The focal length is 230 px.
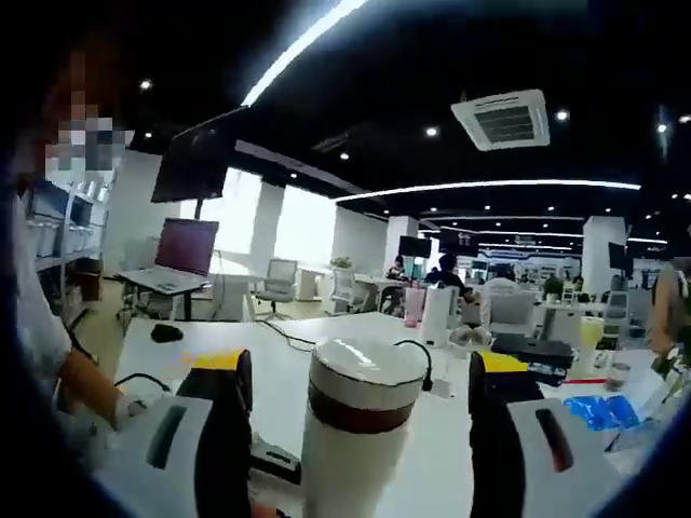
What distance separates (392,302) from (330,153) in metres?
3.049

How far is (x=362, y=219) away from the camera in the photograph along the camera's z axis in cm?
616.4

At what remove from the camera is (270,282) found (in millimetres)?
2979

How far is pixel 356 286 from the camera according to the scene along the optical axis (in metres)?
3.528

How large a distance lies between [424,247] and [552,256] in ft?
12.115

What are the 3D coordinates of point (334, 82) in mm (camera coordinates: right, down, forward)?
(-277, -1963, 2101)

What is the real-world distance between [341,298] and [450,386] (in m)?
3.109

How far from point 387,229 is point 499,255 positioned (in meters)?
3.253

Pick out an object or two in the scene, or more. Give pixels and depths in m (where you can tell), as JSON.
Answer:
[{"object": "laptop", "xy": [184, 250], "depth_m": 0.731}, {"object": "brown band", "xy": [362, 408]}]

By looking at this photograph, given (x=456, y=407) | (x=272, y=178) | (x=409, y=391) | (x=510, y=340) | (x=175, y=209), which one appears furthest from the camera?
(x=272, y=178)

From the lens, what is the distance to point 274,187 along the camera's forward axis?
4.759m

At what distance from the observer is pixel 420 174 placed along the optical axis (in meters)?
4.099

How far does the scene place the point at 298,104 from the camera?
2.549 meters

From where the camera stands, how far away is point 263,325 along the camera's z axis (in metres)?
0.743

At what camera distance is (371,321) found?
3.527ft

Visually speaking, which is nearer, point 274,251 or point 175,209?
point 175,209

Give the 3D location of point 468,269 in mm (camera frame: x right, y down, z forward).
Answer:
(2486, 396, 4736)

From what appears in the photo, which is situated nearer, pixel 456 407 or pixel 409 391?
pixel 409 391
